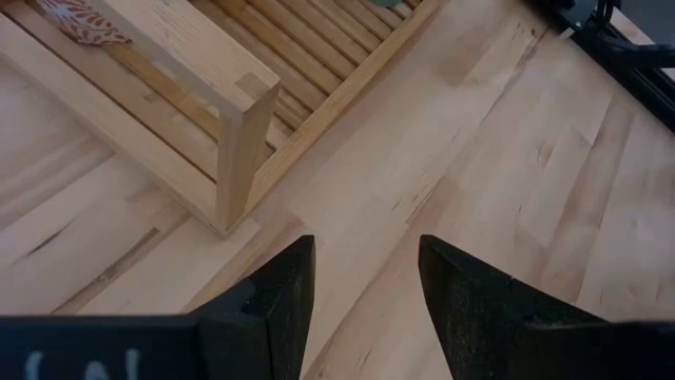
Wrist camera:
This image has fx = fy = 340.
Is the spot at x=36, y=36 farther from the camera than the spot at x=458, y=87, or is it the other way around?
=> the spot at x=458, y=87
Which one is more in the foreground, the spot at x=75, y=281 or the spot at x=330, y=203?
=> the spot at x=75, y=281
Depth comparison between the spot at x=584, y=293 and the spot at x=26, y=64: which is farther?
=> the spot at x=584, y=293
